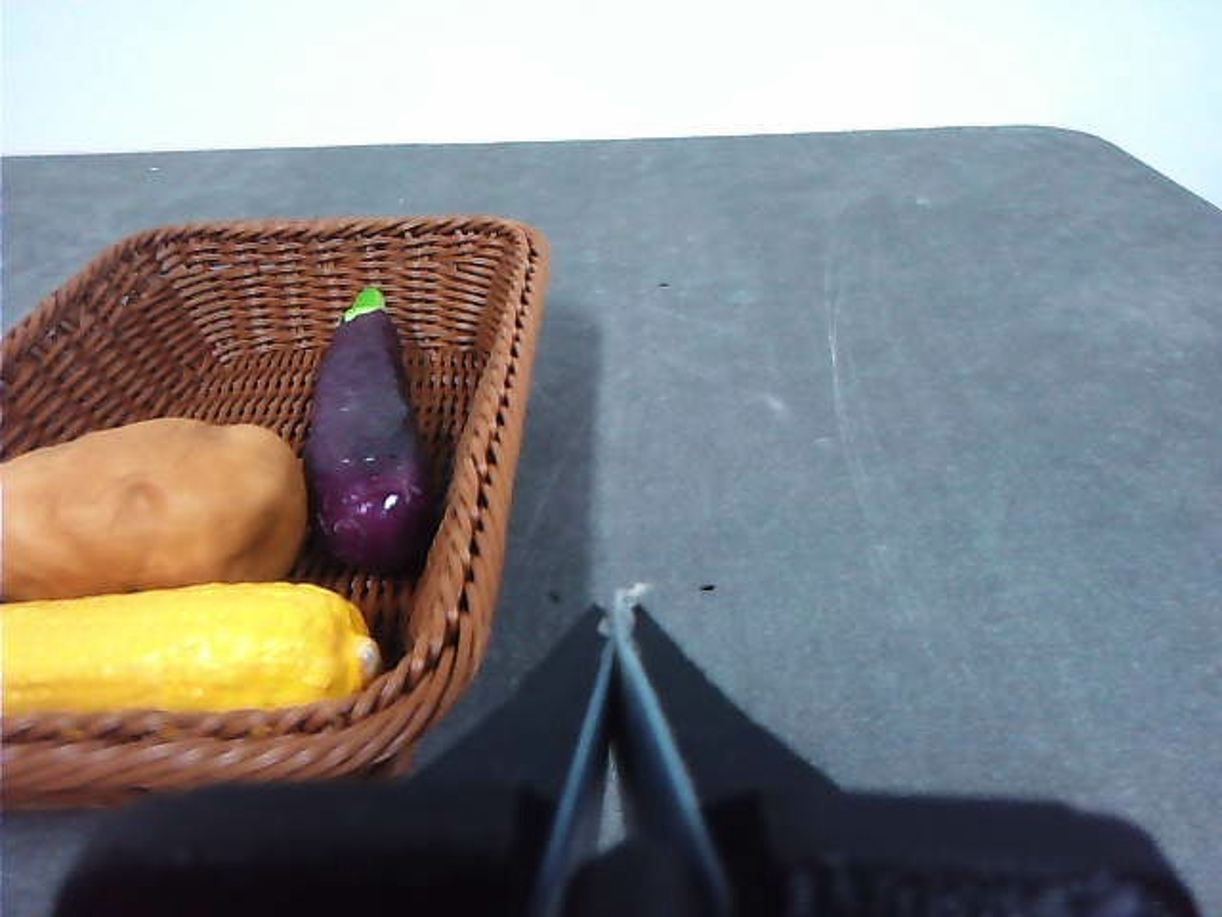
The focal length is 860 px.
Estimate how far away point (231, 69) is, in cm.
66.4
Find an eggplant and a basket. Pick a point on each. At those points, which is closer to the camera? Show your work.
Eggplant: pixel (367, 459), depth ≈ 26.9 cm
Basket: pixel (197, 319), depth ≈ 39.1 cm
Comparison: 26.9 < 39.1
Answer: eggplant
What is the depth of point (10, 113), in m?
0.673
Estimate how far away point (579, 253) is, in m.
0.524
